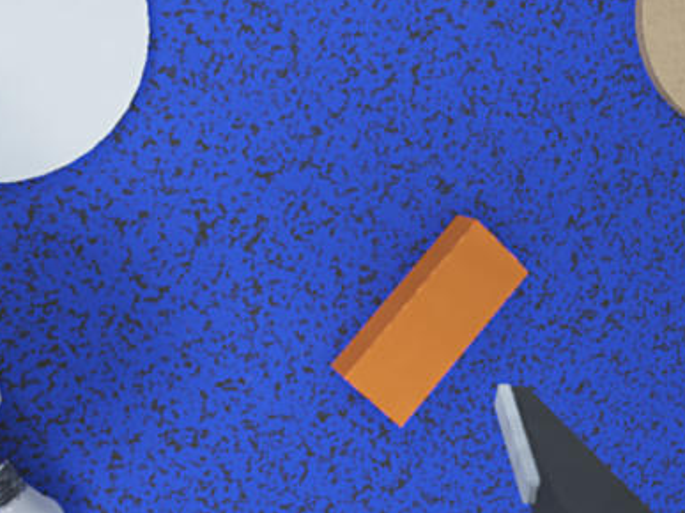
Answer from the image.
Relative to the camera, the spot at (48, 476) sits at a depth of 10 inches.
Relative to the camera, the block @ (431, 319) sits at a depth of 11 inches.
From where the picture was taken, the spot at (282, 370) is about 11 inches away.
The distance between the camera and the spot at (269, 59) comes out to 10 inches.
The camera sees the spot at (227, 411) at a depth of 11 inches.
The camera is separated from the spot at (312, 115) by 10 inches.
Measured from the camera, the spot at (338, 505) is 12 inches away.
